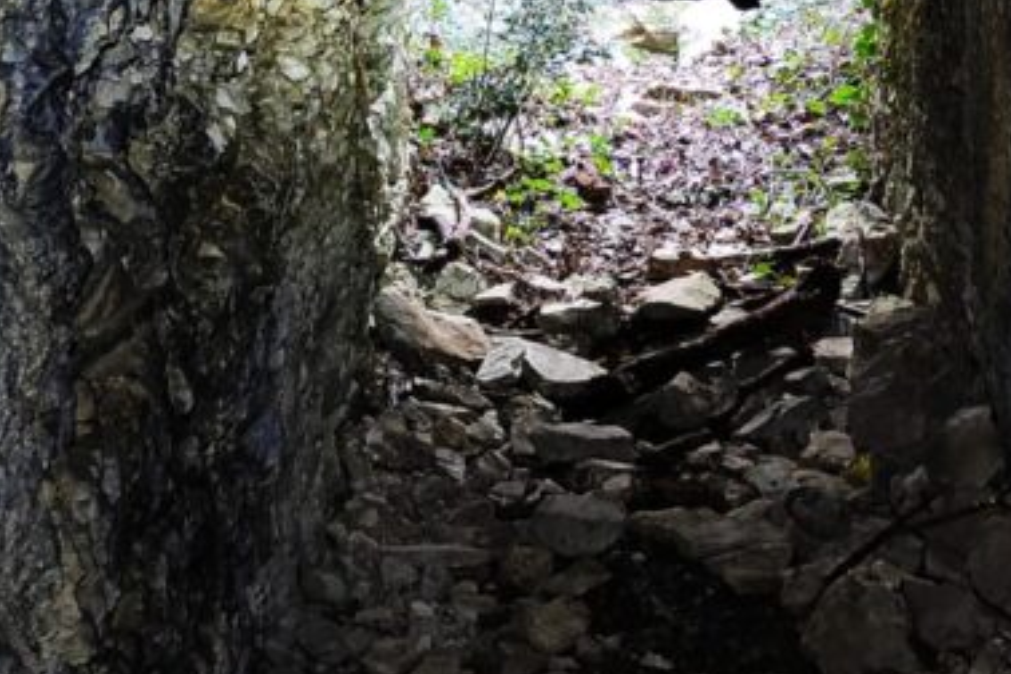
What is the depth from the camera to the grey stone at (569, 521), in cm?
571.1
